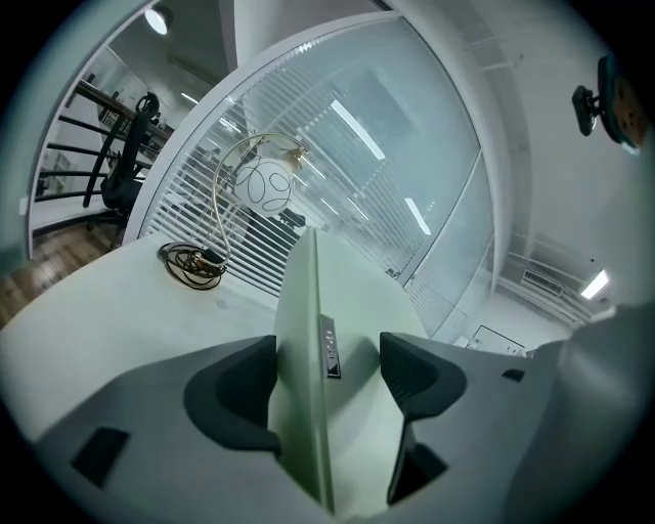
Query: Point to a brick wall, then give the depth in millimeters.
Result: No brick wall in this image
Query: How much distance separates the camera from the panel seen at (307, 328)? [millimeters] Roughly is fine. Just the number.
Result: 74
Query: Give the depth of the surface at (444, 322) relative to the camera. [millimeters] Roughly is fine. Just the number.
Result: 1282
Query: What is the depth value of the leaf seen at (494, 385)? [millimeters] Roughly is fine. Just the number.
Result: Not in this picture
